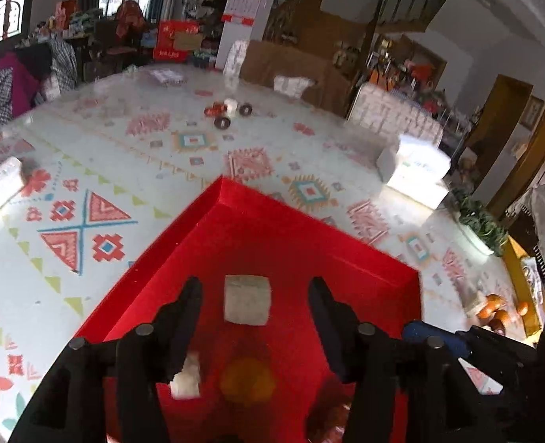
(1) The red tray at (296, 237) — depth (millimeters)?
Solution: 243 mm
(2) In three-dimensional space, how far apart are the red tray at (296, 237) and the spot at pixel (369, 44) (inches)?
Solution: 125.7 in
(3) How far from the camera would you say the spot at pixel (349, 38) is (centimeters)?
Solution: 284.1 cm
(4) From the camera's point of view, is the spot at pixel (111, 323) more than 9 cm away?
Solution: yes
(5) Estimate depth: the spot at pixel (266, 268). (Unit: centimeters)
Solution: 21.1 cm
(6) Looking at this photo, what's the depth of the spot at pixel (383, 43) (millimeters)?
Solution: 2014 mm
